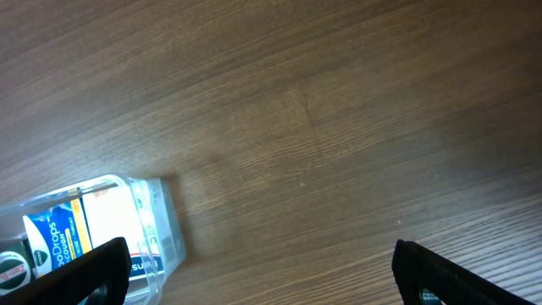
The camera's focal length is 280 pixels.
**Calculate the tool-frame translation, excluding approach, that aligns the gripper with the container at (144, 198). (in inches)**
5.5 in left, 4.1 in down

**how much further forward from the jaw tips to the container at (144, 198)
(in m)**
0.186 m

